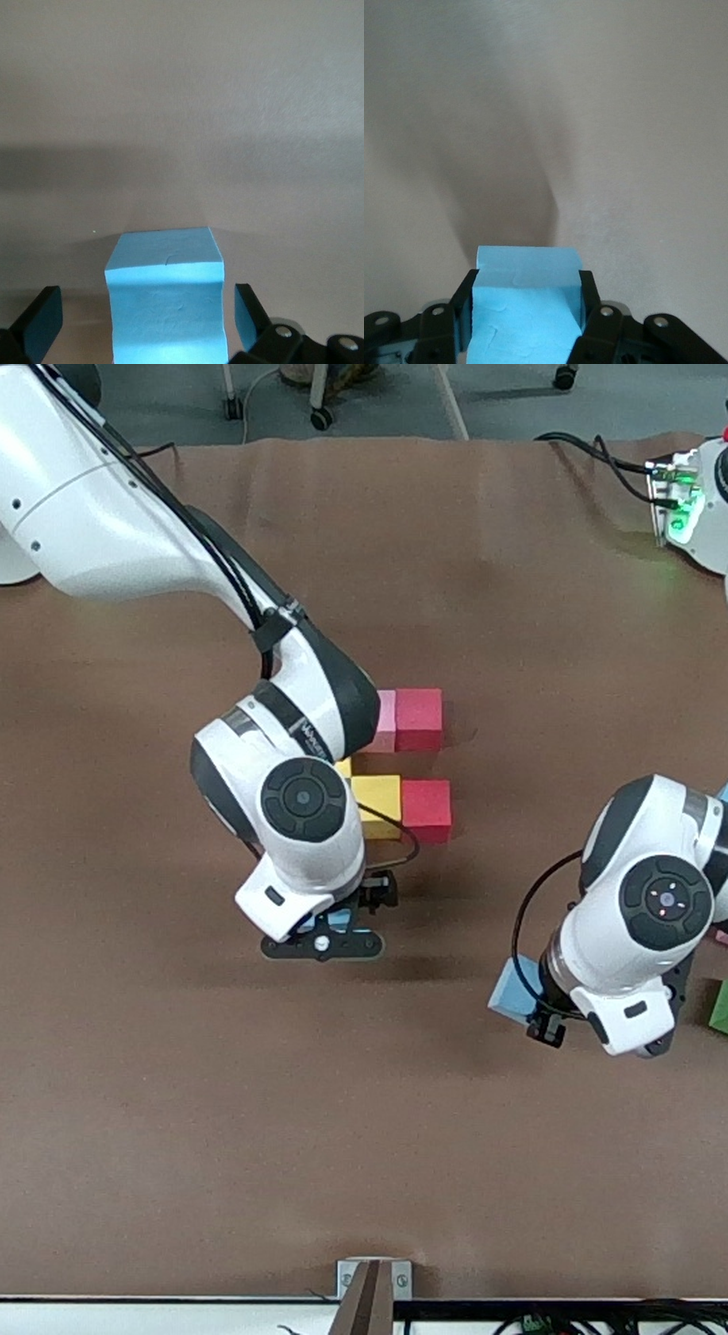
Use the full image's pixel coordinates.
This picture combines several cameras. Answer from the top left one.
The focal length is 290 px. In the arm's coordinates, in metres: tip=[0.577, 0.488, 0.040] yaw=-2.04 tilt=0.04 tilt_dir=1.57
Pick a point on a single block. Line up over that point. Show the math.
Single block: at (164, 265)
Spot straight below the gripper: (148, 290)
Gap right in the picture ≈ 0.010 m
Gap up in the picture ≈ 0.024 m
Picture right, in the arm's axes = (cos(yaw), sin(yaw)) = (cos(-2.04), sin(-2.04)) = (-0.452, -0.892)
Picture up, in the arm's axes = (-sin(yaw), cos(yaw)) = (0.892, -0.452)
Move = gap right · picture right + gap up · picture up = 0.010 · (-0.452, -0.892) + 0.024 · (0.892, -0.452) = (0.017, -0.020) m
New position = tip + move = (0.577, 0.488) + (0.017, -0.020) = (0.594, 0.468) m
Distance to move = √(0.017² + (-0.020)²) = 0.026 m
Already lined up (within 0.02 m)? 0.026 ≥ 0.02, so no
